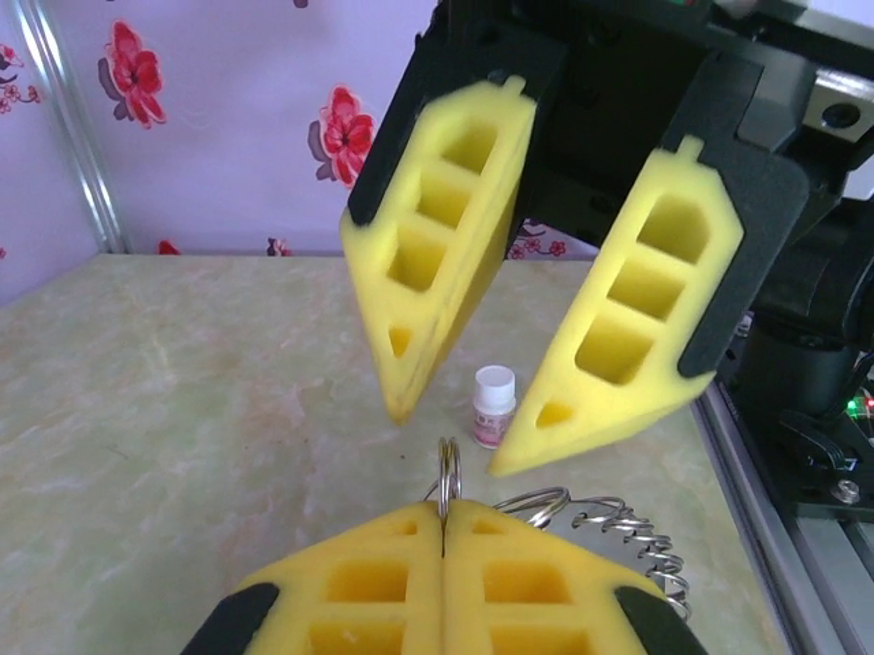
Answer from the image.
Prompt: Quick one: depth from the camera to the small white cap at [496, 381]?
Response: 34.2 cm

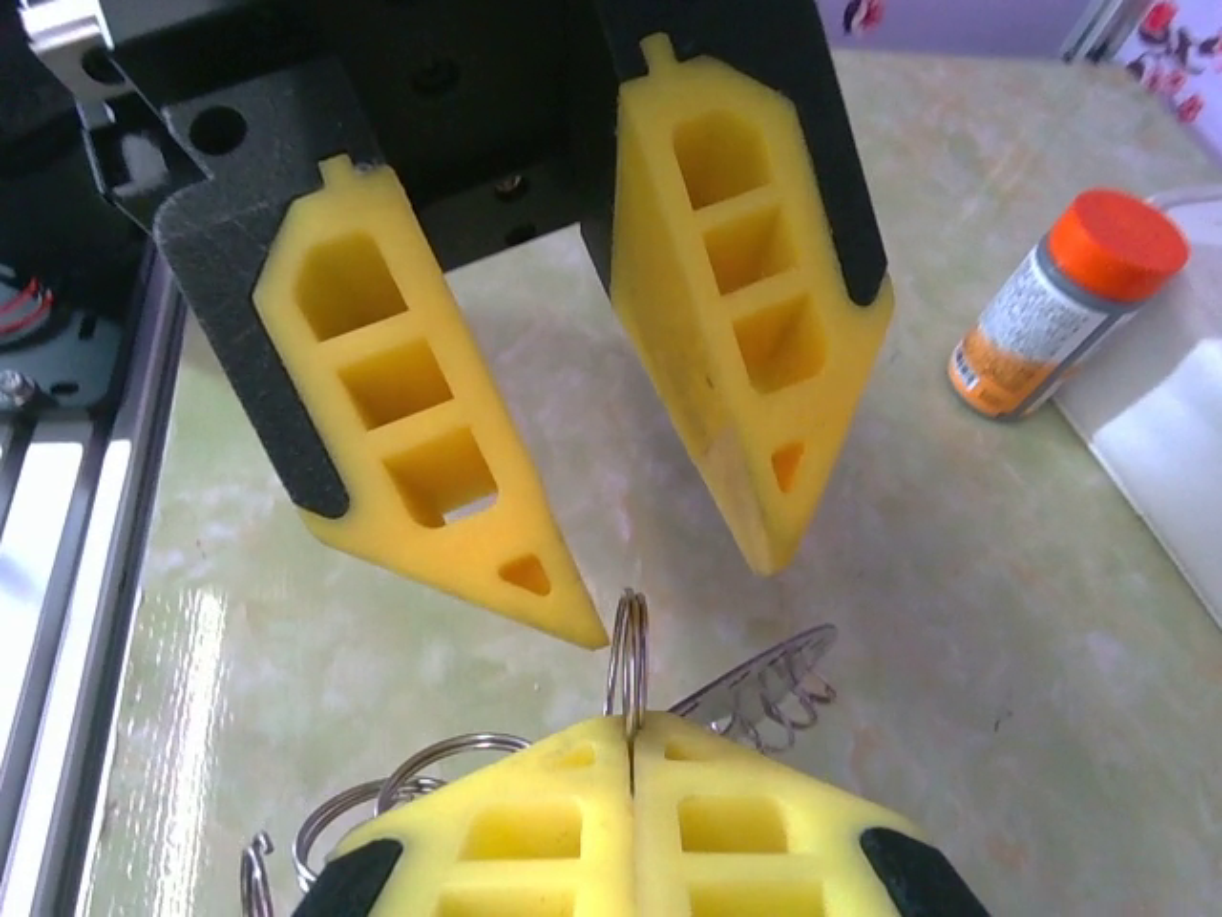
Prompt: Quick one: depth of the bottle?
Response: 30.2 cm

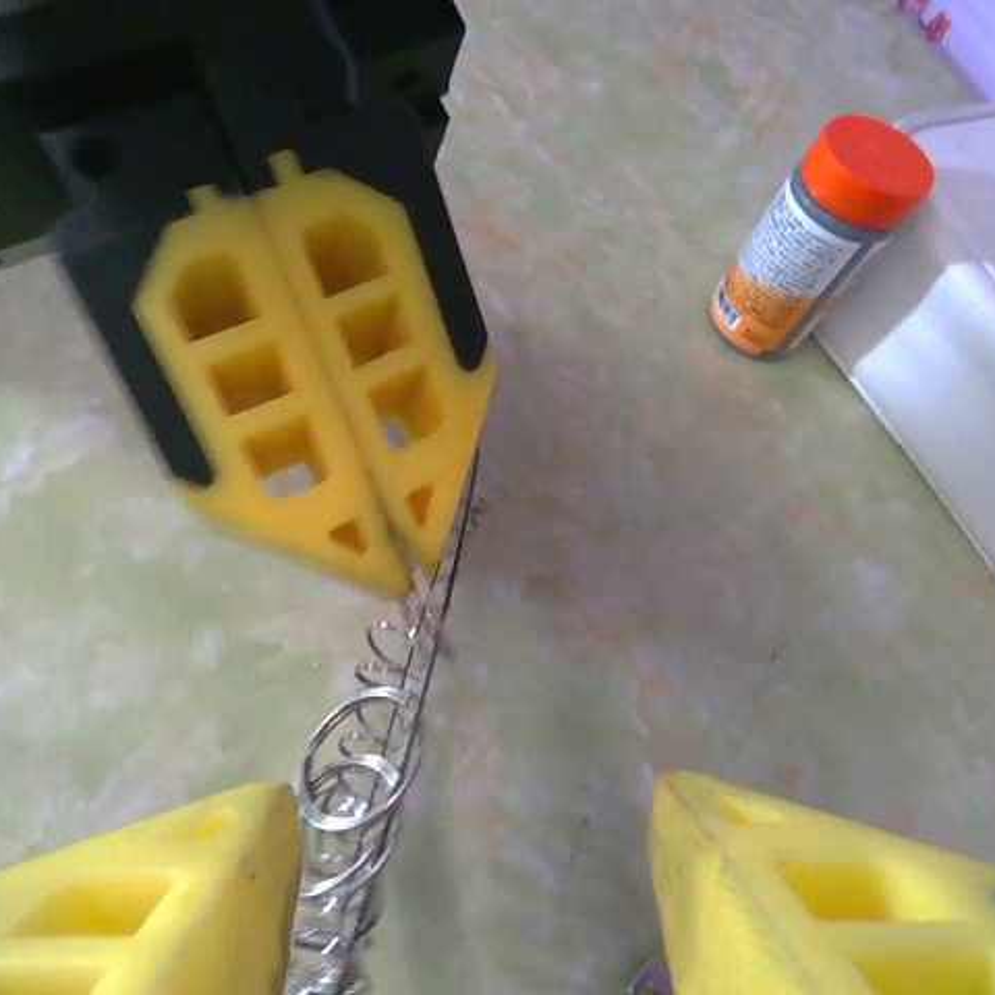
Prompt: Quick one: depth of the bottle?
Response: 32.6 cm

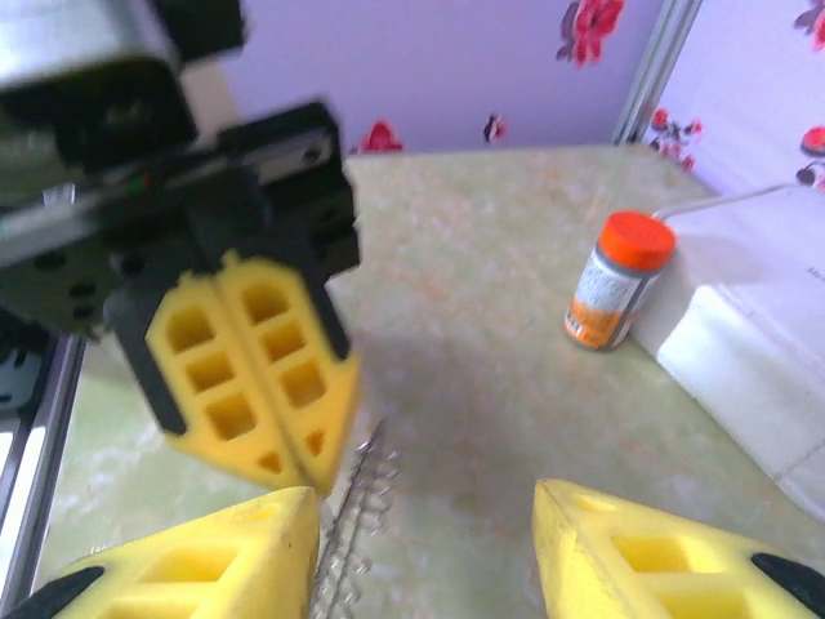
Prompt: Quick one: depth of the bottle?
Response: 35.3 cm

